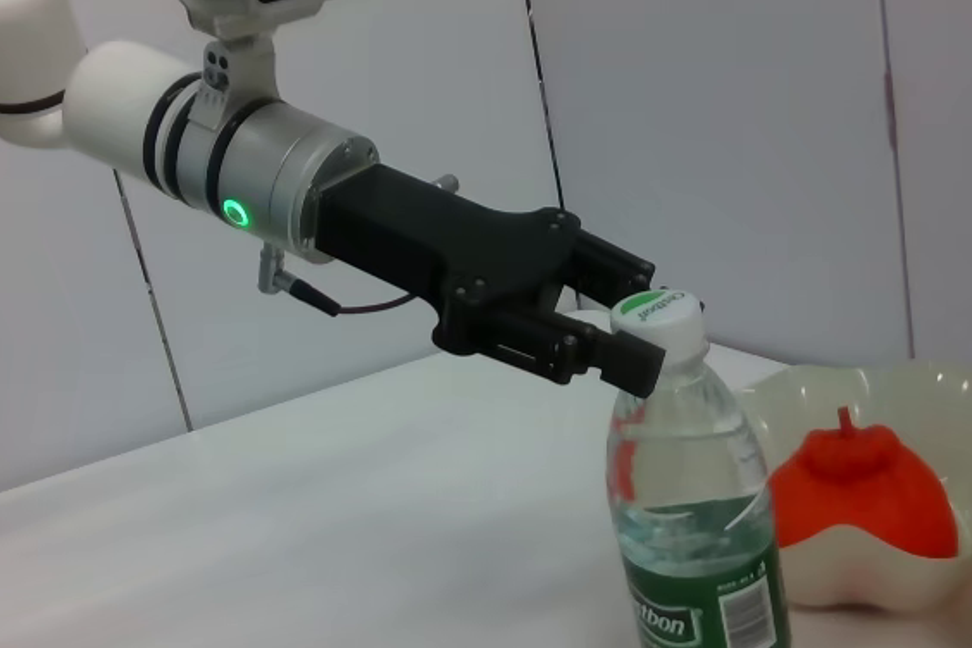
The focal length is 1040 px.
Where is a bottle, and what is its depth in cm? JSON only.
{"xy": [690, 498], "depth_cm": 39.5}
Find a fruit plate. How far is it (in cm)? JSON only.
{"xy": [843, 566], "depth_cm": 44.8}
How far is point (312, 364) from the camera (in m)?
0.968
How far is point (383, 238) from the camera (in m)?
0.403
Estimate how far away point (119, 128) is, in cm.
44.2
